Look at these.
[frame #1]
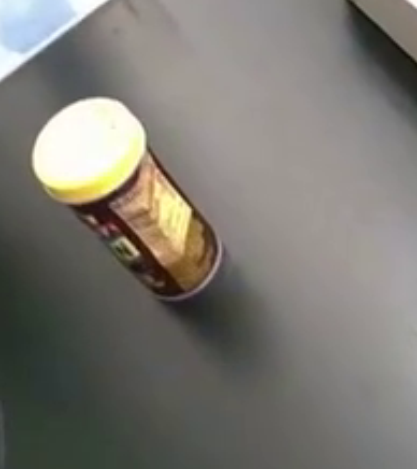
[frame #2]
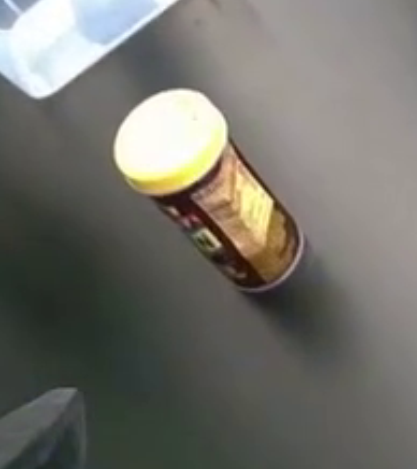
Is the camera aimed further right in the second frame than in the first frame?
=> No
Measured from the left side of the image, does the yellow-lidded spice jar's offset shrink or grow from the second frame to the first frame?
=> Shrink
